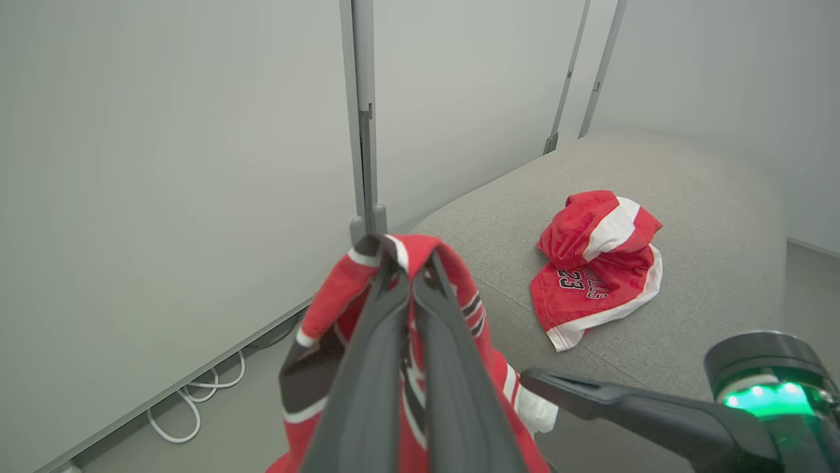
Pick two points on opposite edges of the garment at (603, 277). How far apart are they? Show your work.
Actual size ≈ 15.3 cm
Edge pixels: (563, 208), (625, 316)
Size in pixels = √((625 − 563)² + (316 − 208)²) = 125 px
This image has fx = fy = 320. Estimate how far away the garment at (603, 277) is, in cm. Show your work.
Depth = focal length × actual size / size in pixels = 320 × 15.3 / 125 = 39.2 cm
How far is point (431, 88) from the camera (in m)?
0.800
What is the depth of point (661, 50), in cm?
107.1
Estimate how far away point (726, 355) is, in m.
0.136
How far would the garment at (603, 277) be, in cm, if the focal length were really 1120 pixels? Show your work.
Depth = focal length × actual size / size in pixels = 1120 × 15.3 / 125 = 137.1 cm
